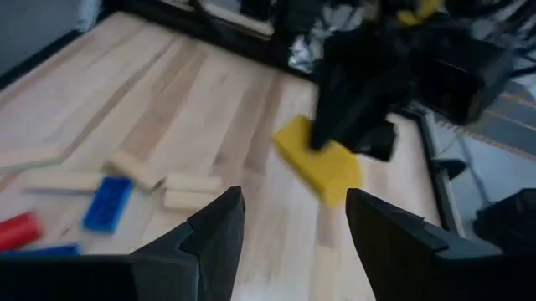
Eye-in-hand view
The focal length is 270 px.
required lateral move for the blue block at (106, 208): Left.
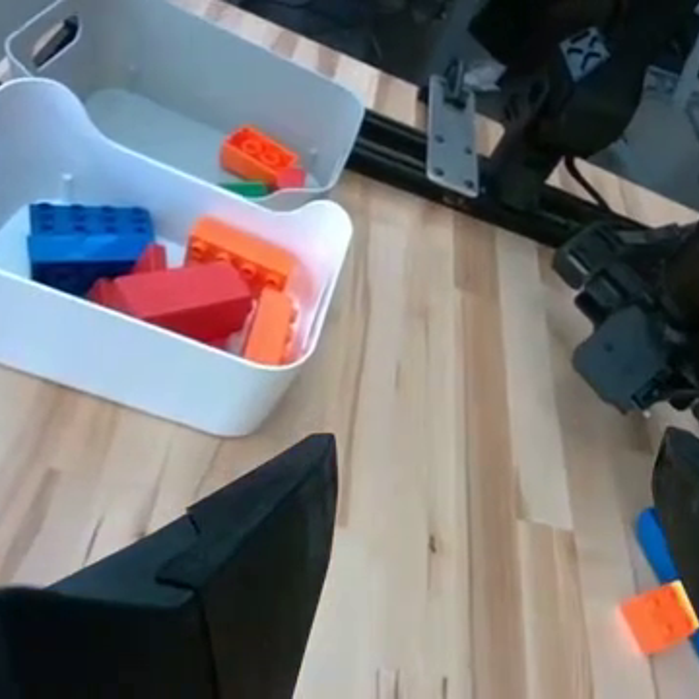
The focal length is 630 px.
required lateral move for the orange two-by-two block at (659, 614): Right.
